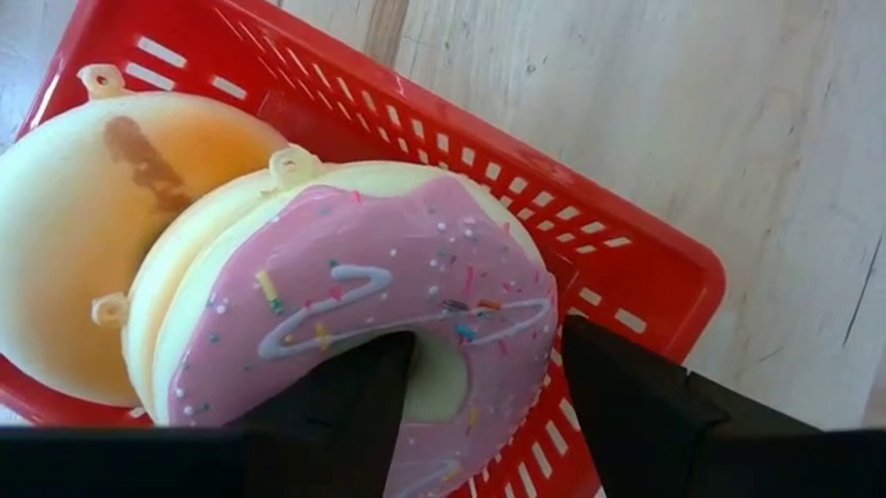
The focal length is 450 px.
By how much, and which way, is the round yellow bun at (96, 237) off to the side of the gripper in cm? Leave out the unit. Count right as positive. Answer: -8.3
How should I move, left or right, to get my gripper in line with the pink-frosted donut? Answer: left
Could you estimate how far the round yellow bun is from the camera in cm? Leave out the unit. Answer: 9.2
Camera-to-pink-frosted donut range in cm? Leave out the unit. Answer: 7.5
